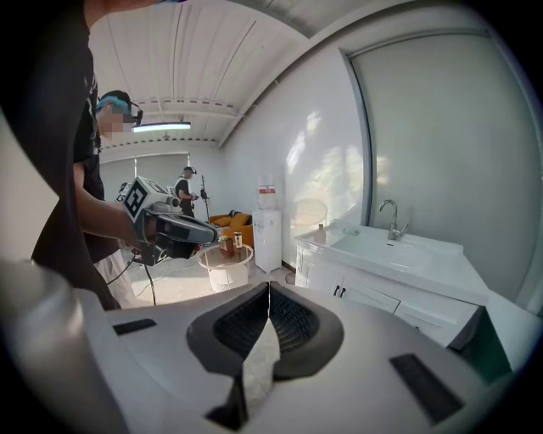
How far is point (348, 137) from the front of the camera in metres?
0.842

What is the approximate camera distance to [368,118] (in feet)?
2.535

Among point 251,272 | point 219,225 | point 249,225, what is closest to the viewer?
point 251,272

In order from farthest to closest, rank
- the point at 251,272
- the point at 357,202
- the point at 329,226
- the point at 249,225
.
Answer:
the point at 249,225 → the point at 251,272 → the point at 329,226 → the point at 357,202

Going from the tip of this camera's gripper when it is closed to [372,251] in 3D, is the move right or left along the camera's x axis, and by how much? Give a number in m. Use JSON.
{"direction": "right", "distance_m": 0.566}

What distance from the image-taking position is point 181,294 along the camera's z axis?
46.28 inches

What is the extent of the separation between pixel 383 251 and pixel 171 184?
15.596 feet

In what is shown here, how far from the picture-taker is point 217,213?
3991 mm

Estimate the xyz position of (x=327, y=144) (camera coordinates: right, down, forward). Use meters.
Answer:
(0.505, -0.653, 1.007)

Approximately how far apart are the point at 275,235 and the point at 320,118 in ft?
4.664

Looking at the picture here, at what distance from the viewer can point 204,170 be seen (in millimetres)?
3637

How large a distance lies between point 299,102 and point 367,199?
126.6cm

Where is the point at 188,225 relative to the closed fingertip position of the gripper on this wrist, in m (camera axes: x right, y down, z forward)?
(-0.134, -0.040, 0.089)

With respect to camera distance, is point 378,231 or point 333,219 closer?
point 378,231

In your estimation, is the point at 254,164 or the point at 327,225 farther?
the point at 254,164

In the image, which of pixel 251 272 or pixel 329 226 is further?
pixel 251 272

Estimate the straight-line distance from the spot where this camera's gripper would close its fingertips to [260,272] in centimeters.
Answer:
174.9

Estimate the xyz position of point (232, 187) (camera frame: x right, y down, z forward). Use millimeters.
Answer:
(-1025, -782, 3271)

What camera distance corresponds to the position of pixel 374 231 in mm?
782

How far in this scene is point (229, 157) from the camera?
3.270 m

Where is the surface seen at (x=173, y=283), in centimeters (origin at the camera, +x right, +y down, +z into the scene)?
(-128.7, 87.3, 133.0)

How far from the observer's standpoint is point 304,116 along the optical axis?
45.00 inches

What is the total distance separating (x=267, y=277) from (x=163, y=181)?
407.2 centimetres

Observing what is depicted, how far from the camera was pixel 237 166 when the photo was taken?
281.7cm

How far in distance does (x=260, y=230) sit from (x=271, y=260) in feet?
1.489

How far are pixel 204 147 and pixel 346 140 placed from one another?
413.2 cm

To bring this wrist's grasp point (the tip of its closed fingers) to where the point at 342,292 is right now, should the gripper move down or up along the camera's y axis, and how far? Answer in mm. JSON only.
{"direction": "down", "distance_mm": 351}
